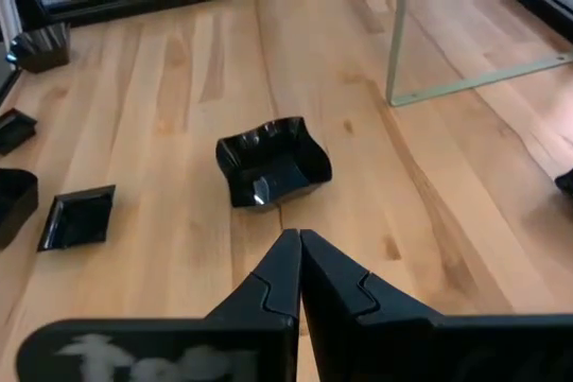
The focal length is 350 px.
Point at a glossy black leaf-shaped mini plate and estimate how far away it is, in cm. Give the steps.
Pixel: (273, 160)
Edges: (226, 178), (318, 146)
Size in the image = √((318 - 226)² + (178 - 146)²) = 97 px
True size ≈ 8.4 cm
Depth = focal length × true size / size in the image = 350 × 8.4 / 97 = 30.3 cm
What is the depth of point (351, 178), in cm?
31.4
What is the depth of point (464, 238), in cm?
26.4
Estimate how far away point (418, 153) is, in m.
0.322
